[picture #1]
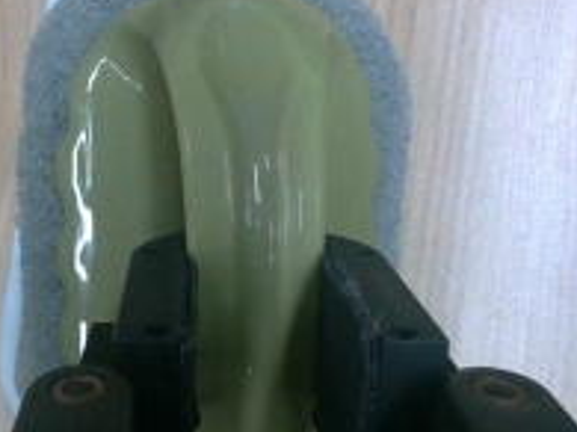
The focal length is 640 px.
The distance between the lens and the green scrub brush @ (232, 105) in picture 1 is 0.099 m.
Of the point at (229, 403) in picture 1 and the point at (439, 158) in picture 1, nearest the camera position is the point at (229, 403) in picture 1.
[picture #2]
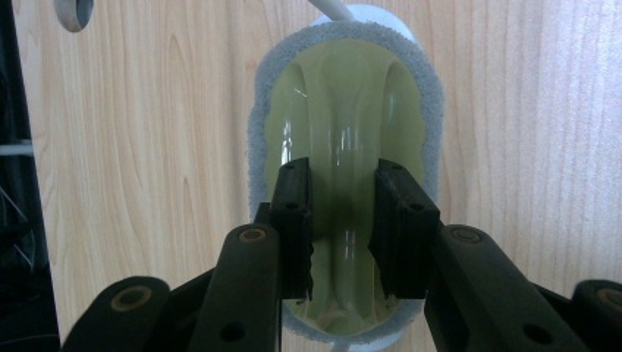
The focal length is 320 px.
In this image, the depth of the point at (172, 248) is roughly 0.244 m.
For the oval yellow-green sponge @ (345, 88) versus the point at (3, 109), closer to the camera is the oval yellow-green sponge @ (345, 88).
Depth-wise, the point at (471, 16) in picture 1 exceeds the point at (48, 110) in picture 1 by 0.097 m.
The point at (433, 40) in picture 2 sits 0.154 m from the camera.
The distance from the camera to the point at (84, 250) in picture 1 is 0.113 m.
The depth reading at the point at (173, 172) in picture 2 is 0.231 m.
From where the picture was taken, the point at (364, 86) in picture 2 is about 0.098 m away.
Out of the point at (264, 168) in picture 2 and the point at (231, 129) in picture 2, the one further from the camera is the point at (231, 129) in picture 2.
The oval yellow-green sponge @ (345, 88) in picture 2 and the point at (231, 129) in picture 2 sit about 0.125 m from each other.
